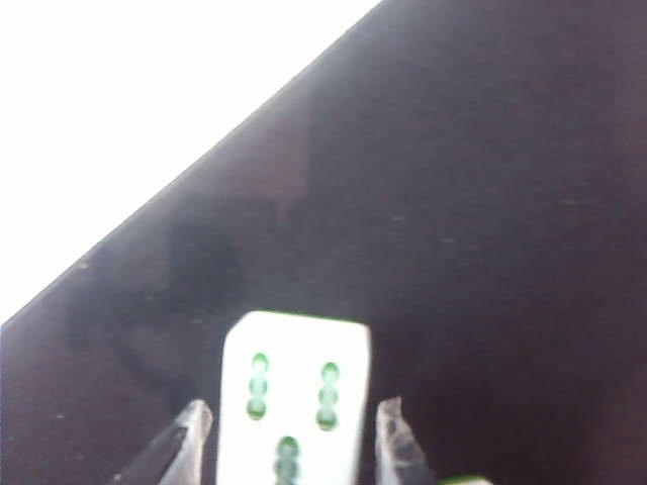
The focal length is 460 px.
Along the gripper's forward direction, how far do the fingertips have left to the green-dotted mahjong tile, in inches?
0.5
